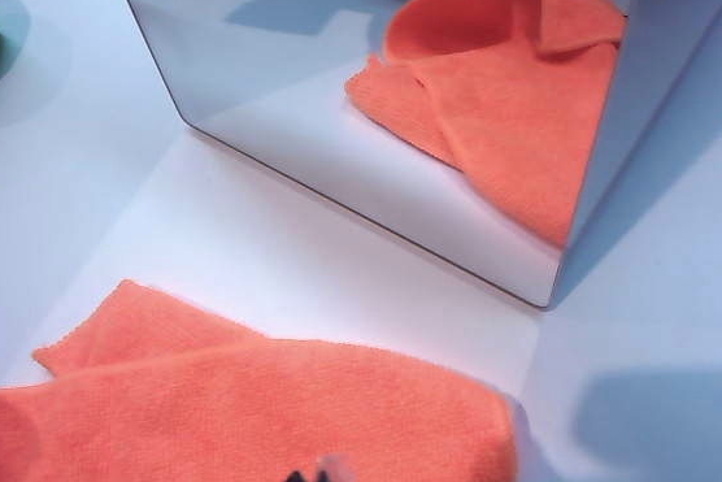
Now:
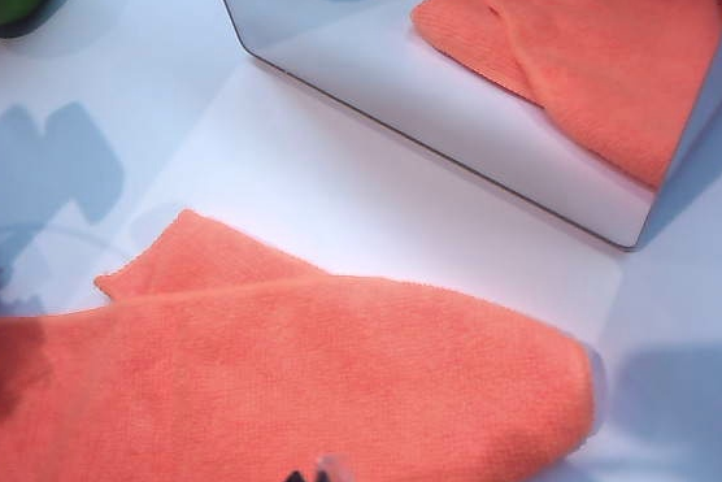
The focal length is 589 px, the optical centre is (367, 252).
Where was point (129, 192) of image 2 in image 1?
[67, 263]
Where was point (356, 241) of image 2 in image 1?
[294, 304]
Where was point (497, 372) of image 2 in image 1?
[428, 428]
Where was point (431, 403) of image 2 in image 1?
[368, 462]
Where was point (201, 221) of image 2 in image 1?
[140, 291]
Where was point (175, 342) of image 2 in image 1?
[115, 414]
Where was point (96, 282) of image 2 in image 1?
[34, 355]
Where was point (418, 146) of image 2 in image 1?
[351, 212]
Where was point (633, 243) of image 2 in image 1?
[546, 303]
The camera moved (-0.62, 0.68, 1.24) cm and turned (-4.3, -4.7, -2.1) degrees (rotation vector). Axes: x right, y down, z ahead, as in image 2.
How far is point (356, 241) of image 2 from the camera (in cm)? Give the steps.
In image 1: (294, 304)
Lens distortion: small
Corrected for the turn = (294, 304) rotated by (4.3, 4.7, 2.1) degrees = (342, 258)
Parallax in y = 258 - 241 = 17 px
Pixels from centre = 258 - 252 = 6 px
Depth = (focal length · move down - pixels from centre · move ahead) / parallax = (589 · 0.68 - 6 · 1.24) / 17 = (400.52 - 7.44) / 17 = 393.08 / 17 = 23.1 cm
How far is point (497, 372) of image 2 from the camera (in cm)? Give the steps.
In image 1: (428, 428)
Lens distortion: small
Corrected for the turn = (428, 428) rotated by (4.3, 4.7, 2.1) degrees = (470, 385)
Parallax in x = 470 - 497 = -27 px
Pixels from centre = 470 - 367 = 103 px
Depth = (focal length · move right - pixels from centre · move ahead) / parallax = (589 · (-0.62) - 103 · 1.24) / (-27) = (-365.18 - 127.72) / (-27) = -492.9 / (-27) = 18.3 cm
